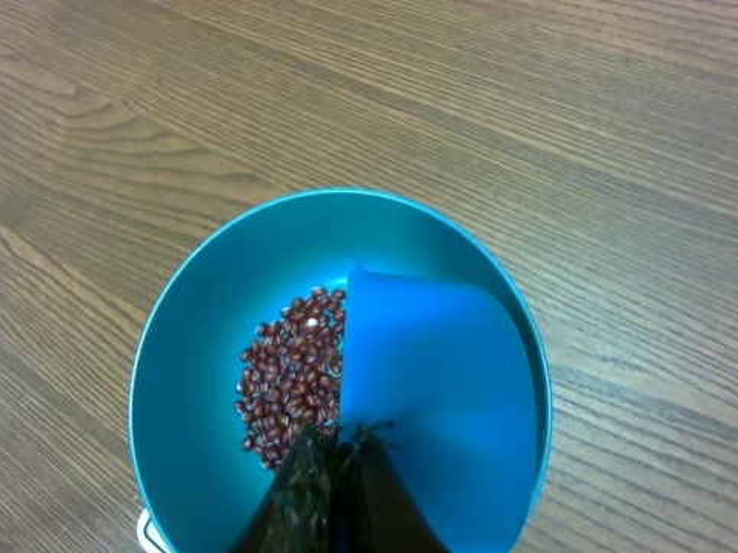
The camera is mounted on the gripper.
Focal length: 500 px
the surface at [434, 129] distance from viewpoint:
32.0 centimeters
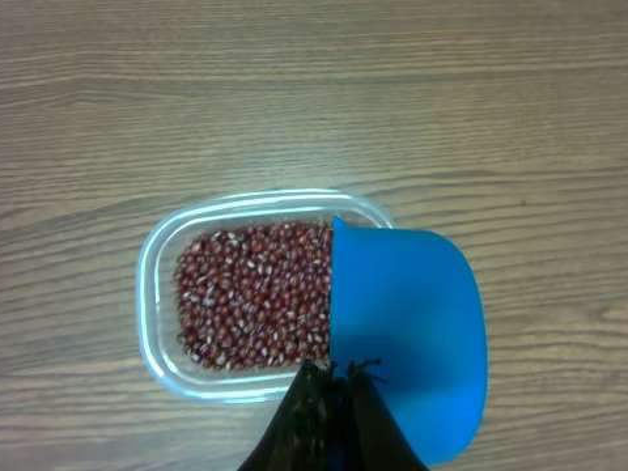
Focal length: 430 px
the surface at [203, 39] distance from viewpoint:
35.1 centimeters
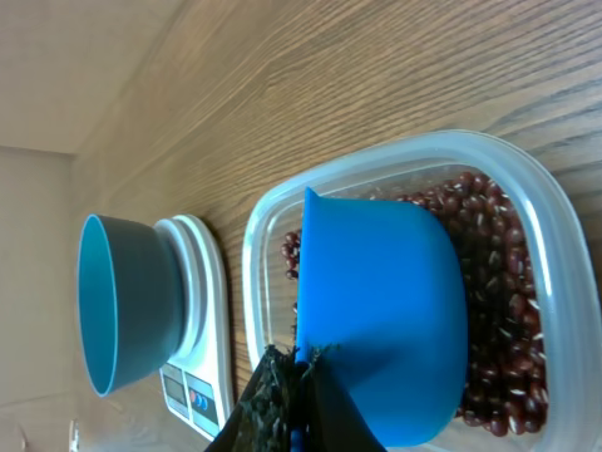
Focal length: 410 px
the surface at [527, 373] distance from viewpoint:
13.2 centimeters
